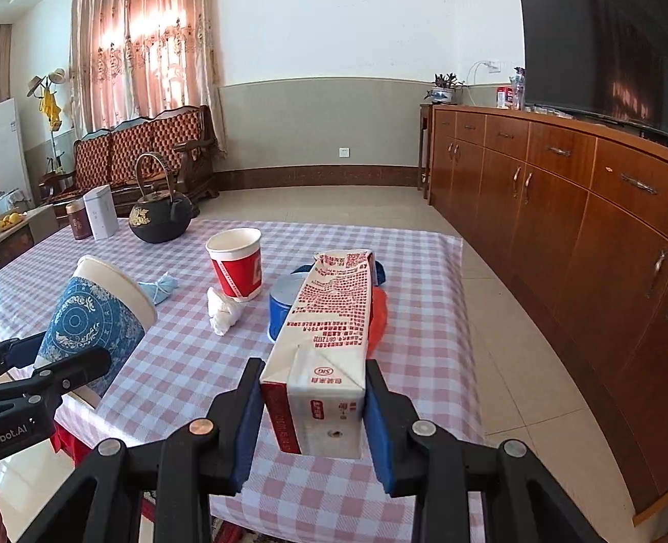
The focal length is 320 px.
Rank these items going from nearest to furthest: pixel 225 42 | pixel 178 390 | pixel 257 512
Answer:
pixel 257 512, pixel 178 390, pixel 225 42

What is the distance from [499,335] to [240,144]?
250.0 cm

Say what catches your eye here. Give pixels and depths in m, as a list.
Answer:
- red-and-white milk carton (325,343): 0.117 m

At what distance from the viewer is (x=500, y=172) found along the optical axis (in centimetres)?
124.7

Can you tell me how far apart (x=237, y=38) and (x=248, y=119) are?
0.801 meters

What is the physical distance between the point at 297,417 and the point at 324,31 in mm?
2884

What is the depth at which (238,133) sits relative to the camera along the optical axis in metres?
2.501

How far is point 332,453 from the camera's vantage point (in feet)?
0.381

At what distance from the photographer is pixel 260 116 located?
2433 millimetres

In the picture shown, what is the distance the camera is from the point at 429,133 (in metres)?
2.137

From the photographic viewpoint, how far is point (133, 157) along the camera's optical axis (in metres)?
2.308

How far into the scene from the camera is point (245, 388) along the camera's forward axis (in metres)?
0.092

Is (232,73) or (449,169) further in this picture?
(232,73)

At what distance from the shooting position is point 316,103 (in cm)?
239.3

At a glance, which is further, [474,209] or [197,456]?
[474,209]

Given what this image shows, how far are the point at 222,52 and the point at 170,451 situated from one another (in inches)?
118.37

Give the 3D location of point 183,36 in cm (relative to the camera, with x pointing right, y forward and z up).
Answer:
(-128.1, 196.9, 213.1)

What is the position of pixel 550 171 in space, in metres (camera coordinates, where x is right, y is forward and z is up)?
(0.783, 0.891, 0.366)
